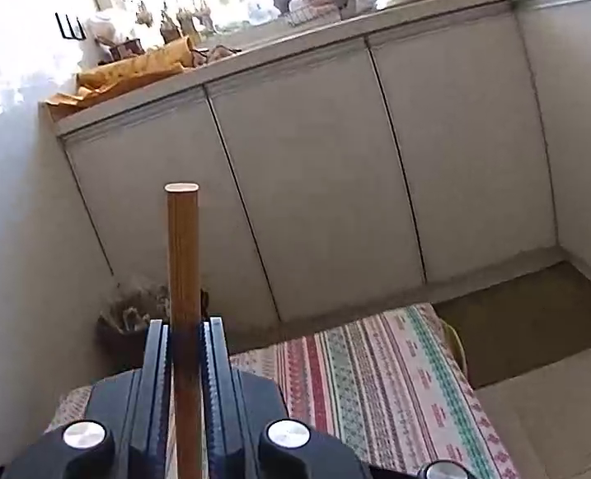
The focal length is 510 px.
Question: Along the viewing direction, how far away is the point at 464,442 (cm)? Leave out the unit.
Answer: 49.8

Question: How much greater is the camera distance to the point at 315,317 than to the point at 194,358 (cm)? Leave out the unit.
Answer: 123.1

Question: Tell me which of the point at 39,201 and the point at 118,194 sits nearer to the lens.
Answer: point at 39,201

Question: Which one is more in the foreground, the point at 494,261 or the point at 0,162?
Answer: point at 0,162

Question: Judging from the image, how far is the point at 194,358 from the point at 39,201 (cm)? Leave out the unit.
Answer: 106.2

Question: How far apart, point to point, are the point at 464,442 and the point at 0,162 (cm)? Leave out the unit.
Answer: 96.1

